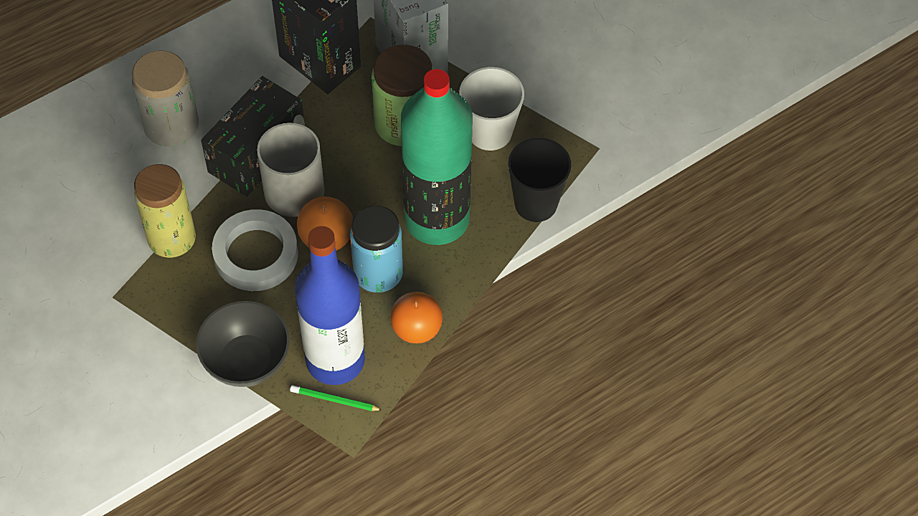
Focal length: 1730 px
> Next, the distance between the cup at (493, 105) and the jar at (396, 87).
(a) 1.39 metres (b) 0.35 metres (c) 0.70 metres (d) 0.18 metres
(d)
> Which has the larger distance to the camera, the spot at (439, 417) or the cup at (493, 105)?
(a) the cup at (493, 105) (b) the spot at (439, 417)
(b)
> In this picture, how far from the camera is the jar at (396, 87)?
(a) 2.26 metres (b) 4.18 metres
(a)
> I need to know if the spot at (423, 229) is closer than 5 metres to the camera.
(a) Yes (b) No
(a)
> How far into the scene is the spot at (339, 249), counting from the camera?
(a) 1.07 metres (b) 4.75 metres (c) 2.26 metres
(c)
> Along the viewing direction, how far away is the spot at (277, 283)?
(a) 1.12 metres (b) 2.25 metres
(b)
